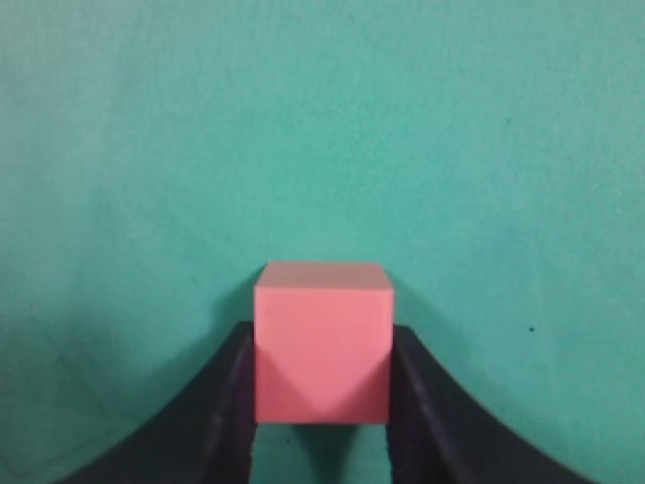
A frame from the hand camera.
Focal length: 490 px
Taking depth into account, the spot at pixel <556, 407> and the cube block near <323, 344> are 8.7 cm apart.
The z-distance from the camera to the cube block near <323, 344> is 10.7 cm.
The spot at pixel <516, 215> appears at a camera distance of 14.5 cm.
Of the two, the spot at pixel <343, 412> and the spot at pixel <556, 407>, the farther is the spot at pixel <556, 407>.
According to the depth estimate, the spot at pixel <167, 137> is 13.6 cm from the camera.
